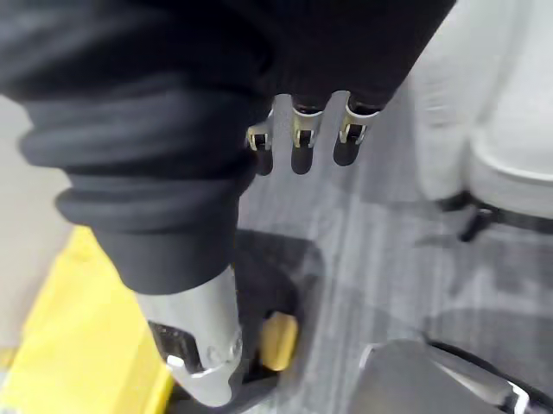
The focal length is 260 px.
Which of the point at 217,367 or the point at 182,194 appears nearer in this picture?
the point at 182,194

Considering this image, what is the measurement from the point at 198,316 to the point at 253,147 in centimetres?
9.9

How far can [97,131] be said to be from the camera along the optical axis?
41 mm

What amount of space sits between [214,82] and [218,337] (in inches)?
2.47

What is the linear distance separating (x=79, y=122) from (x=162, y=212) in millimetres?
19

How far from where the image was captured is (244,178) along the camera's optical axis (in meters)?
0.056

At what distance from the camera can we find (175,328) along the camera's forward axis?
0.067 meters

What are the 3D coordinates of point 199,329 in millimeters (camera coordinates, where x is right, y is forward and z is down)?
(-19, 69, 29)

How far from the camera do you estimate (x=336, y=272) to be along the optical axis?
67.8cm

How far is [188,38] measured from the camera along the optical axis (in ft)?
0.123

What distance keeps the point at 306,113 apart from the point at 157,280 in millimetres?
110

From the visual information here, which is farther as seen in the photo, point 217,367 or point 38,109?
point 217,367

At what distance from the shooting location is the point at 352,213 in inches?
28.71

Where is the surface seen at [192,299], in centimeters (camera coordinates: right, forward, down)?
(-1.9, 6.2, 1.9)

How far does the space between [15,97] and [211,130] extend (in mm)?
32

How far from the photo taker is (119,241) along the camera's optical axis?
5.3 centimetres

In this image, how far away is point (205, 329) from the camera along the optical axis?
0.226 feet

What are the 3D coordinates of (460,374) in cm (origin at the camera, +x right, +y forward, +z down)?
(20.1, 27.8, 16.7)

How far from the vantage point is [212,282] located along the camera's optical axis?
6.2 centimetres

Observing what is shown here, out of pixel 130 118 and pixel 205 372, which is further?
pixel 205 372

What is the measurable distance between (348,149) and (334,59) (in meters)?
0.112
